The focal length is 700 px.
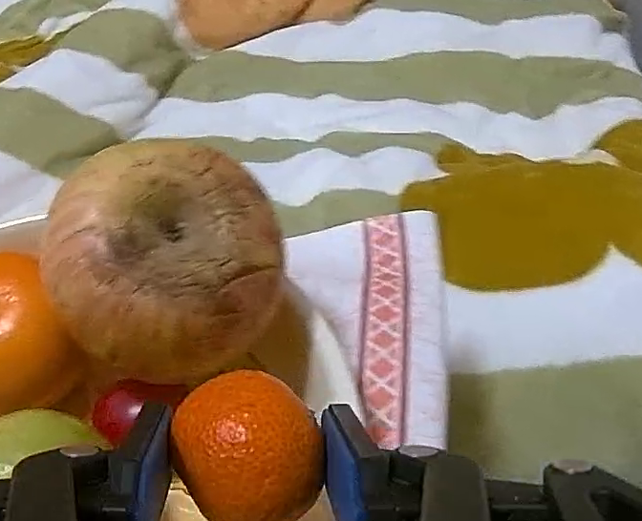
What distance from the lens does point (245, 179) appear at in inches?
8.07

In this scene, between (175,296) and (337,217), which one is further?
(337,217)

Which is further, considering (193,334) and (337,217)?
(337,217)

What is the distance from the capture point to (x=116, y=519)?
93 mm

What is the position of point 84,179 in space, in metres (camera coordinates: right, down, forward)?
(-0.067, -0.023, 0.196)

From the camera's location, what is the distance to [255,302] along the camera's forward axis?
0.19 metres

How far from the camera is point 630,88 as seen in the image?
0.63 metres

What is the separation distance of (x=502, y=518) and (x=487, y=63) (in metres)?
0.63

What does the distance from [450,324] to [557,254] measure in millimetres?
74

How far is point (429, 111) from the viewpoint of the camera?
2.041 ft

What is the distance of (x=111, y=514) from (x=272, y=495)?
0.119ft

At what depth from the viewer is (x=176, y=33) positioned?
69.4 centimetres

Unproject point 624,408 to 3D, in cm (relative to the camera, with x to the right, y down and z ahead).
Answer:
(16.5, 7.9, 35.6)

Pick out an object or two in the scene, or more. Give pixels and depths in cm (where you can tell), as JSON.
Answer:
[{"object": "tangerine", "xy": [247, 451], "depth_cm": 12.3}, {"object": "small red fruit", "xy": [123, 409]}, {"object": "large blemished apple", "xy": [165, 262], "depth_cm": 18.3}, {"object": "green-striped floral quilt", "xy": [234, 65], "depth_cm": 70.3}]

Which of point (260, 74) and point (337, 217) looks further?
point (260, 74)

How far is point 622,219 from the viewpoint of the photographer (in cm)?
39.8

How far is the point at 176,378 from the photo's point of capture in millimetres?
196

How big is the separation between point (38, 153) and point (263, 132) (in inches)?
7.83
